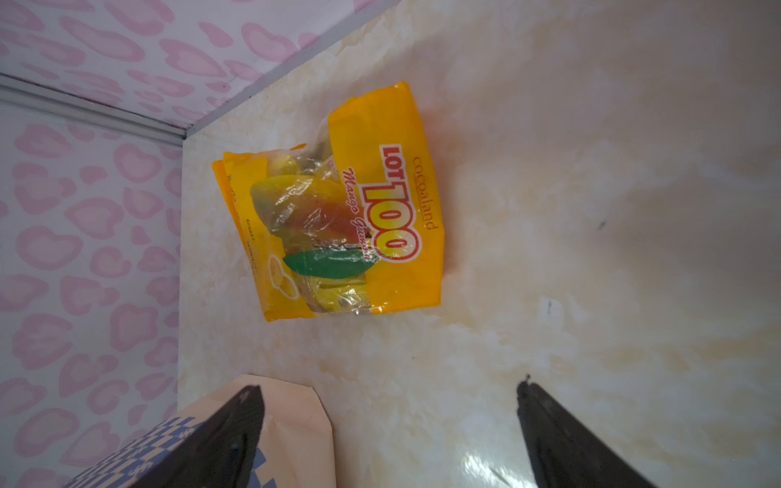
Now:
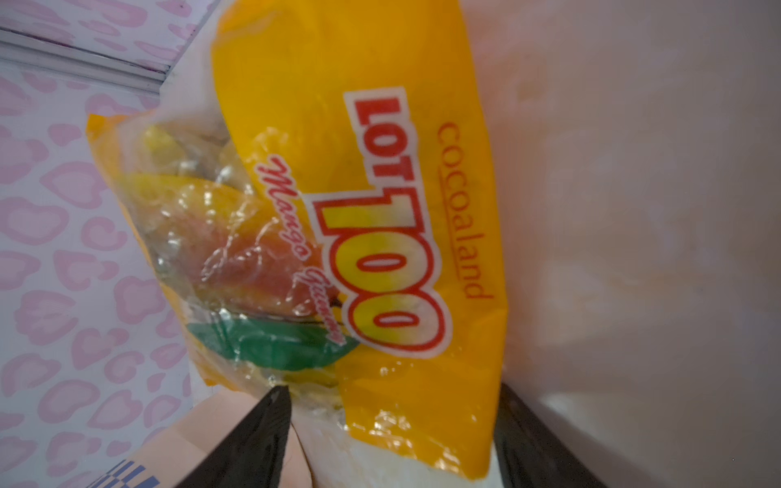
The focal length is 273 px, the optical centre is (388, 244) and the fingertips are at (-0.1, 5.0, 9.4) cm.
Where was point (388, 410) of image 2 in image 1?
[390, 294]
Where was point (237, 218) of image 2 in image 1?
[328, 194]
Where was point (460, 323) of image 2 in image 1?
[424, 242]
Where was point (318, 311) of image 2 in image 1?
[359, 241]
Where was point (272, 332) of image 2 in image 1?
[334, 257]
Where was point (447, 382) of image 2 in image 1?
[421, 271]
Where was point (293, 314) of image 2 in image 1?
[346, 243]
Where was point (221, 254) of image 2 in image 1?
[318, 211]
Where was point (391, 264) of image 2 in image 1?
[394, 215]
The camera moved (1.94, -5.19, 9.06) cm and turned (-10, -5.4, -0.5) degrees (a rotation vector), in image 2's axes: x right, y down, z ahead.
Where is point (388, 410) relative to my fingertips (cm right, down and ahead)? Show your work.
Same point in image 1: (390, 294)
Lens distortion: small
Without the rotation = (390, 294) rotated by (10, 5.4, 0.5) degrees = (415, 246)
Shift in y = 246 - 410 = -164 px
Pixels from centre = 246 - 244 = 2 px
Depth = (focal length * move down - pixels from centre * move ahead) / shift = (273 * (-5.19) - 2 * 9.06) / (-164) = (-1416.87 - 18.12) / (-164) = -1434.99 / (-164) = 8.7 cm
Right of the camera ~ 0.0 cm
Down from the camera ~ 5.0 cm
From the fingertips = (right, down, depth) - fingertips = (0.0, 5.0, 8.7) - (-0.1, 5.0, 9.4) = (0.1, 0.0, -0.7) cm
Between the fingers? yes
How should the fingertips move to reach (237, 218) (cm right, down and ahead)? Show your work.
Same point in image 1: (328, 194)
Lens distortion: small
Without the rotation = (328, 194) rotated by (10, 5.4, 0.5) degrees = (353, 143)
Shift in x = 353 - 237 = 116 px
Pixels from centre = 353 - 388 = -35 px
Depth = (focal length * move right - pixels from centre * move ahead) / shift = (273 * 1.94 - (-35) * 9.06) / 116 = (529.62 - (-317.1)) / 116 = 846.72 / 116 = 7.3 cm
Right of the camera = (x - centre x) * depth / focal length = (237 - 388) * 7.3 / 273 = -4.0 cm
Down from the camera = (y - centre y) * depth / focal length = (218 - 244) * 7.3 / 273 = -0.7 cm
From the fingertips = (right, down, depth) - fingertips = (-4.0, -0.7, 7.3) - (-0.1, 5.0, 9.4) = (-3.9, -5.7, -2.1) cm
Between the fingers? no
